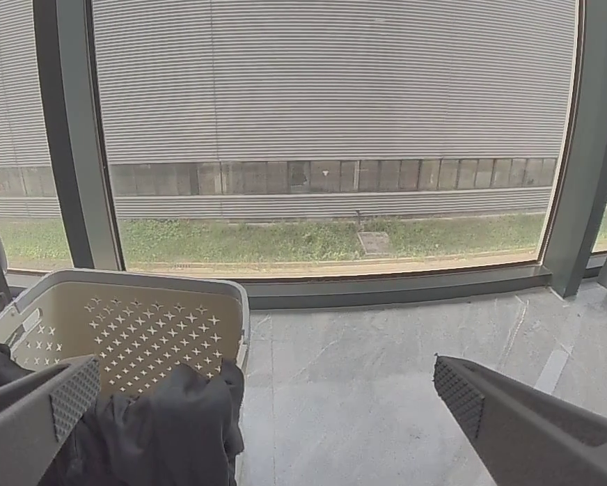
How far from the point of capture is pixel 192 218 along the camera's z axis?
0.999m

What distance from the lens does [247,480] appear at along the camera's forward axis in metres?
0.616

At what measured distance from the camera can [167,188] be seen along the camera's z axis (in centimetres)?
94.6

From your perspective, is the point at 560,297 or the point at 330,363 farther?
the point at 560,297

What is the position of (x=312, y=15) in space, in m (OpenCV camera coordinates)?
(0.033, -0.549, 0.774)

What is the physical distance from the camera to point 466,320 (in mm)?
1041

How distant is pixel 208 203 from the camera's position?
0.982 meters

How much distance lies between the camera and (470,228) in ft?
3.693

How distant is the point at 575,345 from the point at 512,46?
0.860 metres

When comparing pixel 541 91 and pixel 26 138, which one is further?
pixel 541 91

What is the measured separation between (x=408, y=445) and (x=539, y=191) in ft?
2.924

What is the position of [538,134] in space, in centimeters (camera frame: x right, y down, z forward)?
(74.2, -31.0, 100.1)

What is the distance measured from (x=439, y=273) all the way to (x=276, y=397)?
67.6 centimetres

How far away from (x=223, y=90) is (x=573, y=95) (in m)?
1.068

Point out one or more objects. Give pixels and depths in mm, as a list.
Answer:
- garment [158,452]: 346 mm

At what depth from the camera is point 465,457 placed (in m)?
0.662

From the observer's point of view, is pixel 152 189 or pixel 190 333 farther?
pixel 152 189

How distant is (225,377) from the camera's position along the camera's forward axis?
398mm
